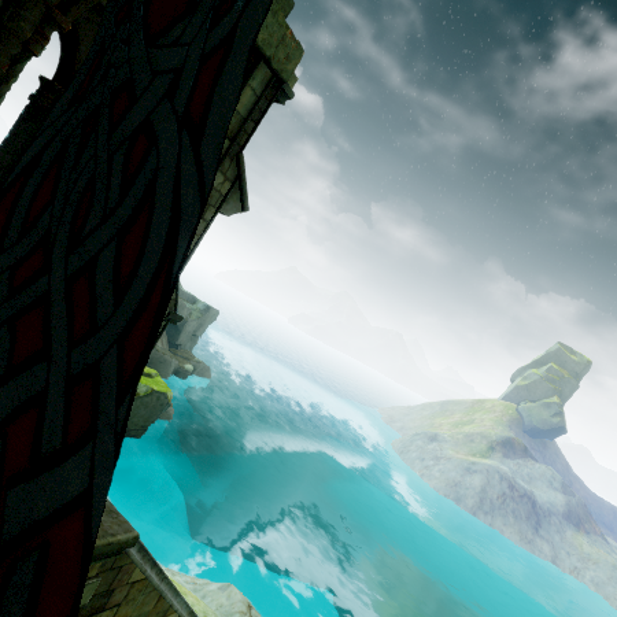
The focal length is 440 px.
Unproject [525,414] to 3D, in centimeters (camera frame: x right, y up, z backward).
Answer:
(3373, -1631, -6530)

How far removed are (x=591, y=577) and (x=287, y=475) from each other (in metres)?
29.2

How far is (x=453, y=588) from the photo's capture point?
3301cm

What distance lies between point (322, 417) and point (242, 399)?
13365mm

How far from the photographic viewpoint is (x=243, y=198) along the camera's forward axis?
8.48 metres

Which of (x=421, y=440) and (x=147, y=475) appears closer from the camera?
(x=147, y=475)

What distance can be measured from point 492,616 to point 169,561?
27.8 meters

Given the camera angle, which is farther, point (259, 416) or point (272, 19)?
point (259, 416)

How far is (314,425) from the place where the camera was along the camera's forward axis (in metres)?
68.8

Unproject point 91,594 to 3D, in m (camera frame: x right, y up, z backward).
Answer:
(-2.83, -3.78, -6.47)

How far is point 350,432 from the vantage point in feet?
221

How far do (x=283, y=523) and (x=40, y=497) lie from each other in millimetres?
40874

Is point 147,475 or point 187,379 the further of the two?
point 187,379

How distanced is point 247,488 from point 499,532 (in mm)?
23183

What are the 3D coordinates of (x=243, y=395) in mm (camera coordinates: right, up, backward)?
(-10150, -14133, -75033)

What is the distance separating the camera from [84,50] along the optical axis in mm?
9171

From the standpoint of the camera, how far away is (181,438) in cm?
3852

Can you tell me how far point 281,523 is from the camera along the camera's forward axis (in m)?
39.0

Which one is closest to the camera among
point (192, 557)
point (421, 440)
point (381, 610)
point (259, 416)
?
point (192, 557)

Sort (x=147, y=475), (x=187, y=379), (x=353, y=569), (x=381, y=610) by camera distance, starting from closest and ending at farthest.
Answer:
(x=147, y=475) → (x=381, y=610) → (x=353, y=569) → (x=187, y=379)

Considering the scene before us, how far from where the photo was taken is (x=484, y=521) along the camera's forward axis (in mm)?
40212

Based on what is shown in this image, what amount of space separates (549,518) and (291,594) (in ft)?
122

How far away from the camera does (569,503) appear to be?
4538cm
